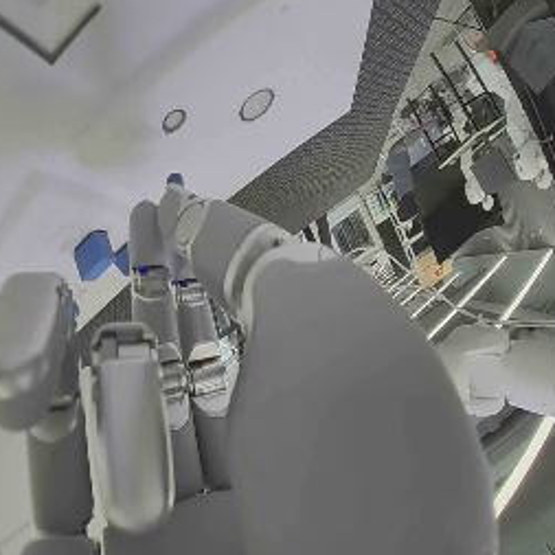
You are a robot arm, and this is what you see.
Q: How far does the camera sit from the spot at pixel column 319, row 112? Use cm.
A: 22.4
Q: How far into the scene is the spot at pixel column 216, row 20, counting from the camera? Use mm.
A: 98
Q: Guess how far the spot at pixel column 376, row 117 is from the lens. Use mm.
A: 317
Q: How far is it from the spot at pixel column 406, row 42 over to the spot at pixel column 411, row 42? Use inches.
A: 0.3
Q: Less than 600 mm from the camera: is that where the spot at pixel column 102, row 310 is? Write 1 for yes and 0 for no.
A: 1
